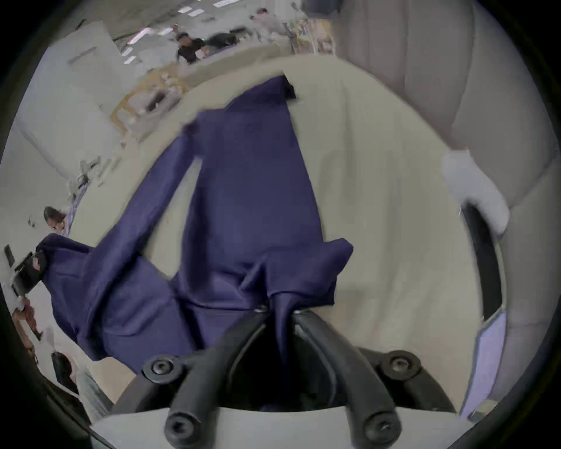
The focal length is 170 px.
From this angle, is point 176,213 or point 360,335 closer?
point 360,335

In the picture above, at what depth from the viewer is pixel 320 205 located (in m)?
0.158

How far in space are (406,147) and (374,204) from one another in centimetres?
11.1

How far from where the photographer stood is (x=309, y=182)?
0.168 m

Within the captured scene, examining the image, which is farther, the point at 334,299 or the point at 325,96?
the point at 325,96

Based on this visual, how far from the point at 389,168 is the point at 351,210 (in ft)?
0.248

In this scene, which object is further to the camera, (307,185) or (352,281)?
(307,185)

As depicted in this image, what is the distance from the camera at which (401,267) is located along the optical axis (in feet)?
0.399

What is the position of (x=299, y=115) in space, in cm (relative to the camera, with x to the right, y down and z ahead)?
(2.9, -16.6, 21.5)

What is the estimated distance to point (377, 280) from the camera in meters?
0.124

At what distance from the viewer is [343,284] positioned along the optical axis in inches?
5.11

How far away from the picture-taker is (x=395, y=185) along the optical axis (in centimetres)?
14.8

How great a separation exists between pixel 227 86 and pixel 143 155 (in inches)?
11.77

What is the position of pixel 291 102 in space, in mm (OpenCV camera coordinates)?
(19, -212, 236)

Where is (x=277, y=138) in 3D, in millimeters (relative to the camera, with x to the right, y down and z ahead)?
(-5, -112, 198)

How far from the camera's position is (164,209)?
0.209 m

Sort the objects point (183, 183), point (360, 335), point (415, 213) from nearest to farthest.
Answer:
point (360, 335) → point (415, 213) → point (183, 183)

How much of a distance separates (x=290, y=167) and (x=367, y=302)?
155 millimetres

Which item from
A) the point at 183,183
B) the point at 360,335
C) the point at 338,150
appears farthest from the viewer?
the point at 183,183

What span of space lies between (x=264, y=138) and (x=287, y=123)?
44mm

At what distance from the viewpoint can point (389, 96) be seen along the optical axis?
207mm

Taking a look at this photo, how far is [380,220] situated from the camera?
0.461ft

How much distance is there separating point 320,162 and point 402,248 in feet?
0.406
